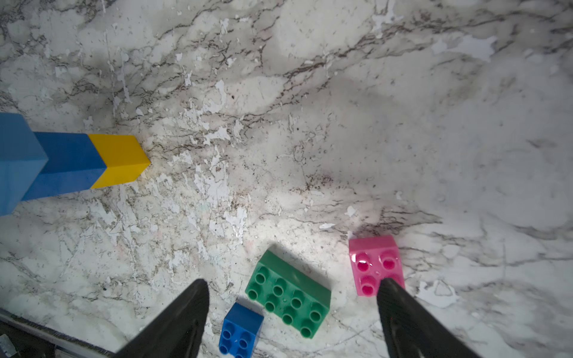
Right now, the pink brick at [374, 254] is 6.9 cm from the gripper tips.
The yellow brick at [120, 151] lies to the gripper's left.
To line the gripper up with the green brick at [289, 294], it should move 0.1 cm to the right and 5.8 cm down.
The approach-axis offset between the TCP and the green brick at [289, 294] is 4.0 cm.
The gripper's vertical error to the yellow brick at [120, 151], expressed in its own frame, is 2.8 cm up.
The fingertips would draw even with the yellow brick at [120, 151] after a forward move of 10.6 cm.
